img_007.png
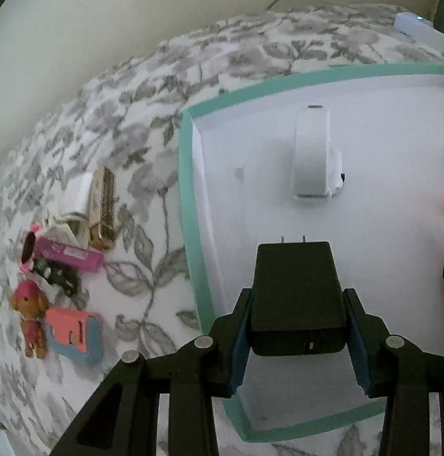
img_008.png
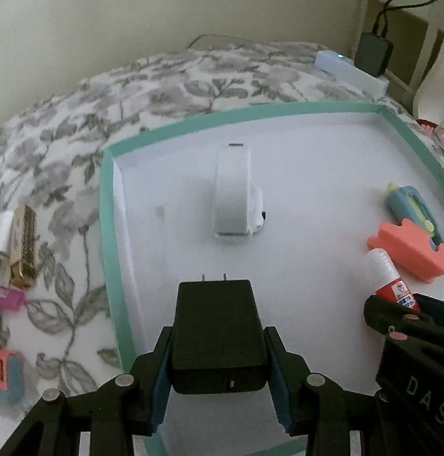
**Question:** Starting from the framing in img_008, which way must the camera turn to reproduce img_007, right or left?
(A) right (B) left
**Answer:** B

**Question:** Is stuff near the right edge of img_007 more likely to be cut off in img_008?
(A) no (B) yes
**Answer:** A

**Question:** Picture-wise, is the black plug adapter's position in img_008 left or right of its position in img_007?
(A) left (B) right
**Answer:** A

